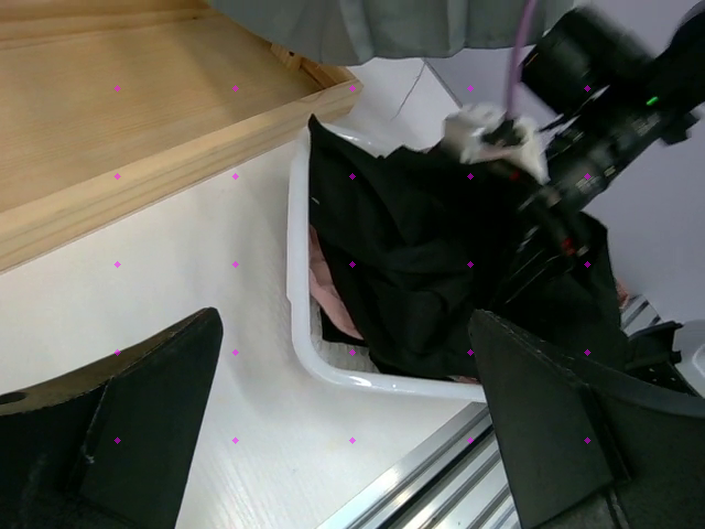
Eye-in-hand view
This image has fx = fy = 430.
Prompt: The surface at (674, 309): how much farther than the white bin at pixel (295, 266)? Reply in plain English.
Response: The front-to-back separation from the white bin at pixel (295, 266) back to the surface at (674, 309) is 36.0 centimeters.

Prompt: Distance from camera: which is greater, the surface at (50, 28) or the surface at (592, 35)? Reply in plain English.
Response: Seen from the camera, of the surface at (50, 28) and the surface at (592, 35) the further one is the surface at (50, 28).

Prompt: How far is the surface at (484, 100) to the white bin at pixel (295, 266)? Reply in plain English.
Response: As the crow flies, the surface at (484, 100) to the white bin at pixel (295, 266) is 66.2 centimeters.

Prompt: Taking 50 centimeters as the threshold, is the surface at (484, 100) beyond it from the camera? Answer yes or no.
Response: Yes

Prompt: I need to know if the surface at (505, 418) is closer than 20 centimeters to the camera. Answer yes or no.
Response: Yes

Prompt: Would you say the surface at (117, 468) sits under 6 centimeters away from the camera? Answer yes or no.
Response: No

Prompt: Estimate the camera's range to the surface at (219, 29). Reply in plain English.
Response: The surface at (219, 29) sits 58.9 centimeters from the camera.

